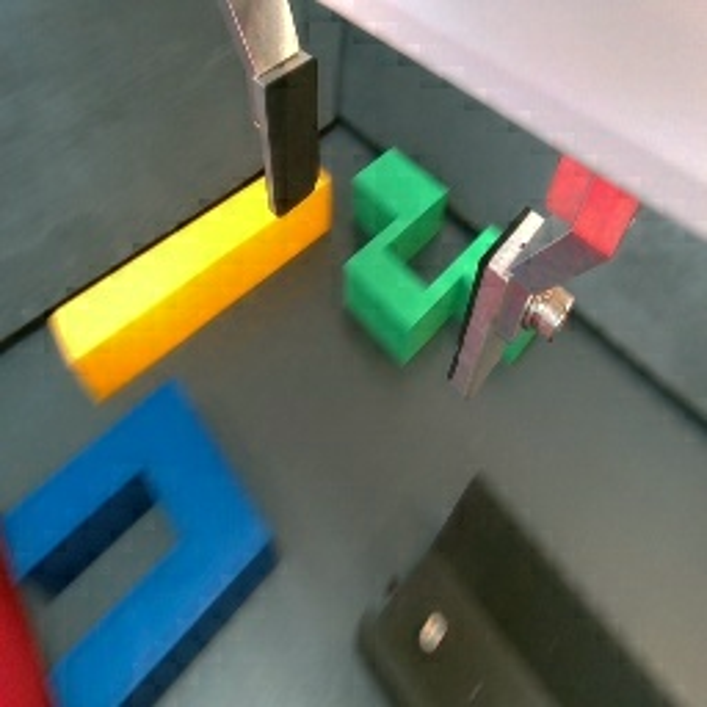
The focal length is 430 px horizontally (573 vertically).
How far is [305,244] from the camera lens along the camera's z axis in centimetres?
34.9

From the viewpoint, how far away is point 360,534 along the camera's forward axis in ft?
0.81

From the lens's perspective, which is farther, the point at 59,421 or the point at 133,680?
the point at 59,421

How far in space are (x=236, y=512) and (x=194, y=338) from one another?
0.407ft

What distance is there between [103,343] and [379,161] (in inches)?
8.99

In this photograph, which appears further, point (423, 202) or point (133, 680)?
point (423, 202)

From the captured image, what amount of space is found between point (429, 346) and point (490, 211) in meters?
0.11

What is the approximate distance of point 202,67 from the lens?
0.35 meters

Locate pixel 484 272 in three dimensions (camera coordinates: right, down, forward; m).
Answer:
(0.036, -0.017, 0.112)

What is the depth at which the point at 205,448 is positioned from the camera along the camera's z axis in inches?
9.30

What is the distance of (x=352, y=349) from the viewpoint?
30.5 centimetres

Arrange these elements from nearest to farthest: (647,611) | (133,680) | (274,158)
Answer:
1. (274,158)
2. (133,680)
3. (647,611)

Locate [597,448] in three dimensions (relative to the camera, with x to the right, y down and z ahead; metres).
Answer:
(0.159, 0.043, 0.270)

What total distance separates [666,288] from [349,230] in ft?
0.75

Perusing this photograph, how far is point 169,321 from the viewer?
0.29 m

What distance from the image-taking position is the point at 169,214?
0.35 m

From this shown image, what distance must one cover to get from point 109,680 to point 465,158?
352 mm

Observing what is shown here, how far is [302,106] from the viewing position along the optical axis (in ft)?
0.42

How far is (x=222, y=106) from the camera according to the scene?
36.3cm

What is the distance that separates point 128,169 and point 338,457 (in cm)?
23.4

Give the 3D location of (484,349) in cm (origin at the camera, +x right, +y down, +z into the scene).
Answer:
(4.1, -0.2, 12.8)

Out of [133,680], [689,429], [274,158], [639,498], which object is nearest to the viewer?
[274,158]

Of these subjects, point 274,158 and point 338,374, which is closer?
point 274,158
